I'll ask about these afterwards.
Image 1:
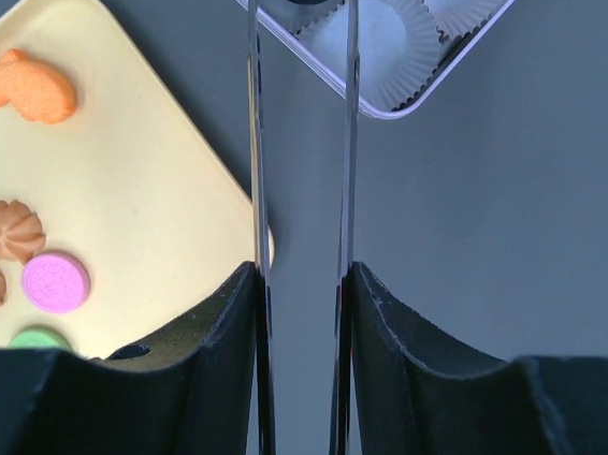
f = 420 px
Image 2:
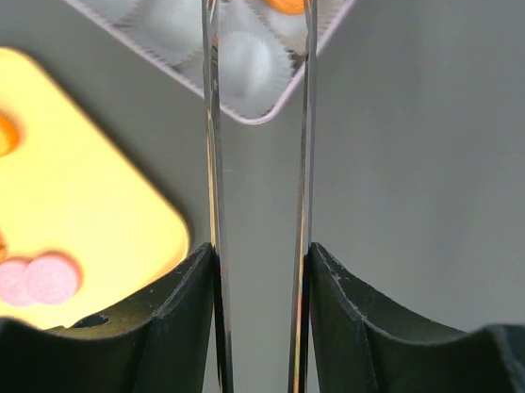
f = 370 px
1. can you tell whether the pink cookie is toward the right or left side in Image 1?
Left.
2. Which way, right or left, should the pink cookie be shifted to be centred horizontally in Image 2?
Right.
